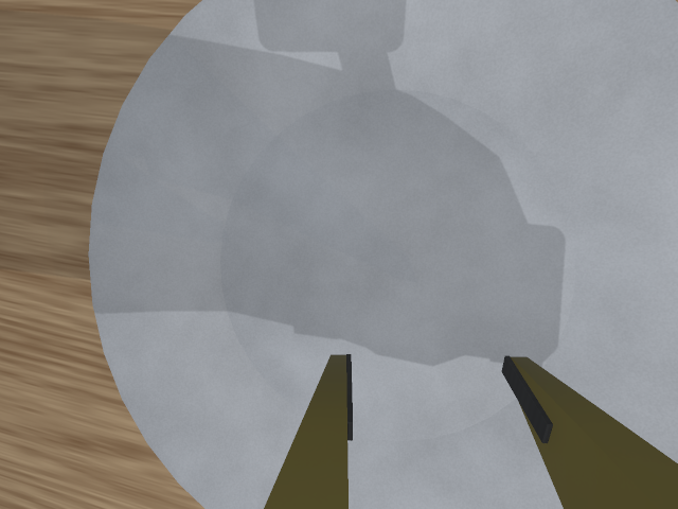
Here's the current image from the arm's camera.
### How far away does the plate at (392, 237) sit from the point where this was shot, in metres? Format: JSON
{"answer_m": 0.152}

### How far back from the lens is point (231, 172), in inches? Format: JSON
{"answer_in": 6.4}

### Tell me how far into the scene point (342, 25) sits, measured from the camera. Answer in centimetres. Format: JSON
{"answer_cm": 14.3}

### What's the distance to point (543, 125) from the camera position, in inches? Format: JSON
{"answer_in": 5.4}

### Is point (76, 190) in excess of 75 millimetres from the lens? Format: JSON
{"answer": true}

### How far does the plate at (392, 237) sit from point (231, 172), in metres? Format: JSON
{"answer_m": 0.074}

